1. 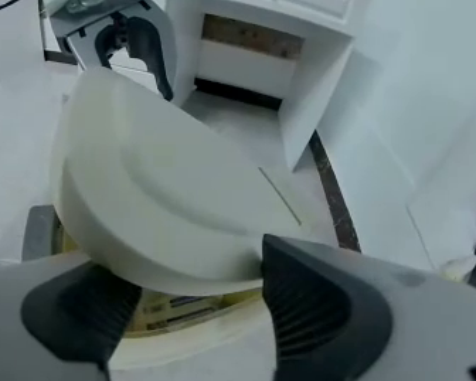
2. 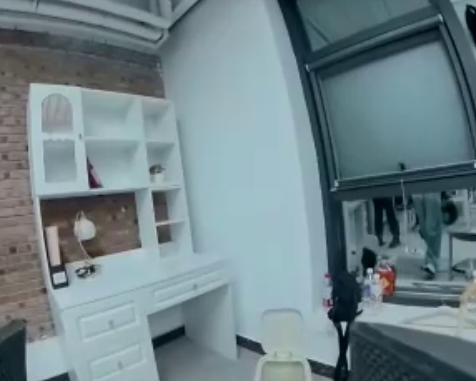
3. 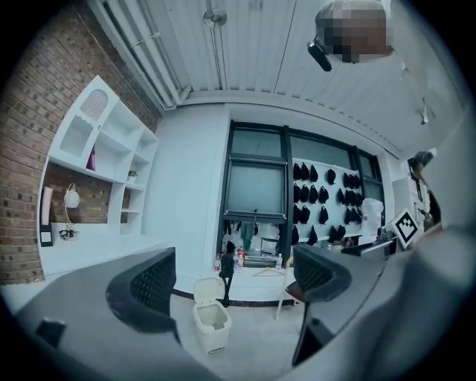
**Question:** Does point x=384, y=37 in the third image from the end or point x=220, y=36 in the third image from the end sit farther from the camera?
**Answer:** My answer is point x=220, y=36 in the third image from the end.

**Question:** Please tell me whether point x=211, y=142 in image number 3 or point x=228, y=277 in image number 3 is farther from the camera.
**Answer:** Point x=211, y=142 in image number 3, by depth.

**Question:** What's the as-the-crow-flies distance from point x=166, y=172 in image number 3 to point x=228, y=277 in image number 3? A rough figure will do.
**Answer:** Roughly 1.44 m.

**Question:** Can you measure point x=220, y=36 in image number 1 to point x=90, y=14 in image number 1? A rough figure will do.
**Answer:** About 1.16 m, straight-line.

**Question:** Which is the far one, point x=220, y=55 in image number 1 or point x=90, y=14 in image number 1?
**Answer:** It's point x=220, y=55 in image number 1.

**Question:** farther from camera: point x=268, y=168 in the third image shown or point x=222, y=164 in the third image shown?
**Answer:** Looks like point x=268, y=168 in the third image shown.

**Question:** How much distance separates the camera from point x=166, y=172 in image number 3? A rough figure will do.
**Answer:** Close to 1.27 m.

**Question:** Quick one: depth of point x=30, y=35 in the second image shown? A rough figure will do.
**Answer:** Maybe 1.26 m.

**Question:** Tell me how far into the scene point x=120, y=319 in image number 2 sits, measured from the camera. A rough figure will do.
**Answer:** 0.96 m.

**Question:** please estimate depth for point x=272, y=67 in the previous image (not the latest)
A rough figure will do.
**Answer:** Its depth is about 1.44 m.

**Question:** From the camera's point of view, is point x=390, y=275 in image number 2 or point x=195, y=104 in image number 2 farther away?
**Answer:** Point x=195, y=104 in image number 2, it's more distant.

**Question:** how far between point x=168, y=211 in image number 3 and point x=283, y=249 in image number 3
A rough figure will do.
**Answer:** It's about 1.55 m.

